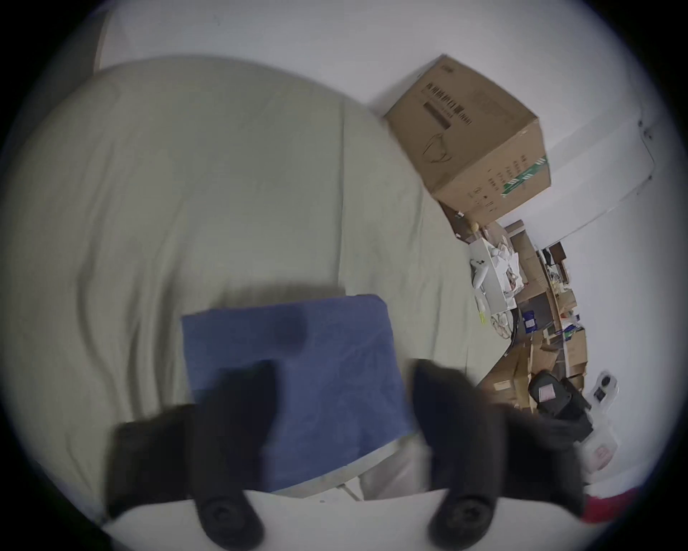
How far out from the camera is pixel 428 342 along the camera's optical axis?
336 millimetres

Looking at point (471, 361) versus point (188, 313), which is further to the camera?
point (471, 361)

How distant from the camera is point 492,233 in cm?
97.6

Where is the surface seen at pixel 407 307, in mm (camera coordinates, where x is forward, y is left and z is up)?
(337, -109, -53)

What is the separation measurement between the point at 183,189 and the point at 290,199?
15.6 cm

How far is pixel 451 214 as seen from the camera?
70.4 cm

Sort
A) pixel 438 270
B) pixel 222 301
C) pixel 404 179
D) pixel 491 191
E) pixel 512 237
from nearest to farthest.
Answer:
pixel 222 301
pixel 438 270
pixel 404 179
pixel 491 191
pixel 512 237

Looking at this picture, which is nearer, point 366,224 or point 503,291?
point 366,224

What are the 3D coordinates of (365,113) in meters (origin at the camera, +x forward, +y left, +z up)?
(0.701, -0.092, 0.711)

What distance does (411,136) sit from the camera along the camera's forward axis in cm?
71.7

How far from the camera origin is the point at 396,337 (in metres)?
0.296

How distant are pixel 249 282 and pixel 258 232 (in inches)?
2.65

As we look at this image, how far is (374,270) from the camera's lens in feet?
1.062

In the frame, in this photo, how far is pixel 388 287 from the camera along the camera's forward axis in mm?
327

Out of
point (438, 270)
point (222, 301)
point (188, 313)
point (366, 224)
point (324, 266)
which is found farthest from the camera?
point (438, 270)

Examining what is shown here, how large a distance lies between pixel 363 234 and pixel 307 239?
0.361 feet

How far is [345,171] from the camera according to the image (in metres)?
0.396

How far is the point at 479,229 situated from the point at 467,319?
0.683 meters

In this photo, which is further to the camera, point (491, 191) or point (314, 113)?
point (491, 191)

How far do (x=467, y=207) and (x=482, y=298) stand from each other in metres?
0.411

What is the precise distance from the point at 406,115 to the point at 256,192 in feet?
2.932

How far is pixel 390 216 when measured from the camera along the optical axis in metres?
0.417

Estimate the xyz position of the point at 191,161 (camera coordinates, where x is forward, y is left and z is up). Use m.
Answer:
(0.209, 0.222, 0.167)
